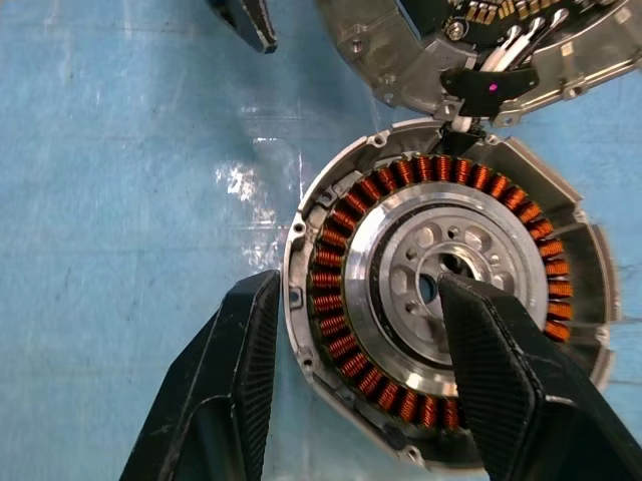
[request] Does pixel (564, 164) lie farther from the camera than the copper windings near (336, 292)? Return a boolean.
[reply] true
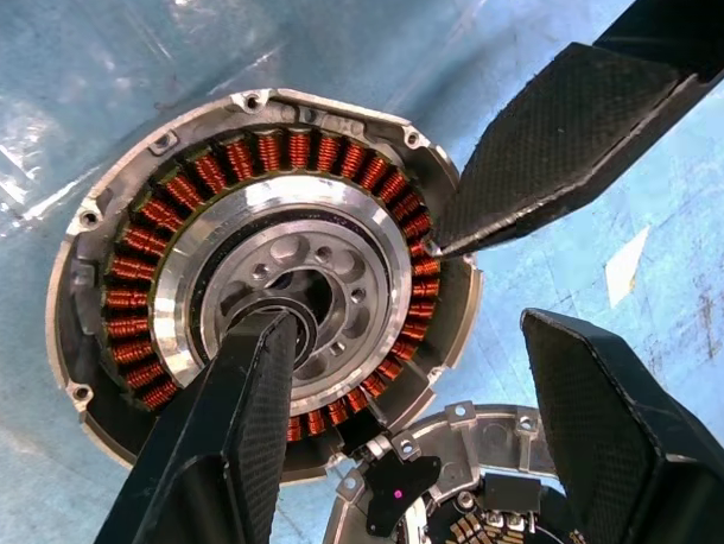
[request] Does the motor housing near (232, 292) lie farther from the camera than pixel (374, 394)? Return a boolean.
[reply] false
